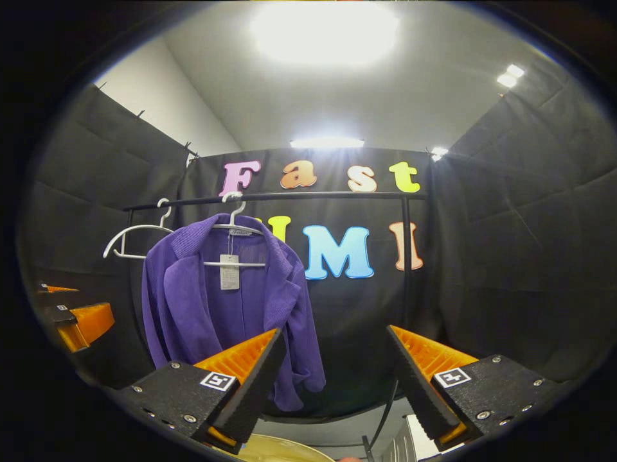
The purple jacket seen at column 223, row 308 appears at a camera distance of 43.6 centimeters.
The z-distance from the camera to the black rail seen at column 320, row 196 is 46.4 centimeters.
The distance from the camera to the spot at column 210, row 156 comes out to 135.9 centimeters.
As far as I can tell, the spot at column 373, row 106 is 207.1 centimeters from the camera.
The camera depth at the spot at column 439, row 169 is 104.5 centimeters.
From where the picture was taken, the spot at column 319, row 312 is about 94.6 centimeters away.
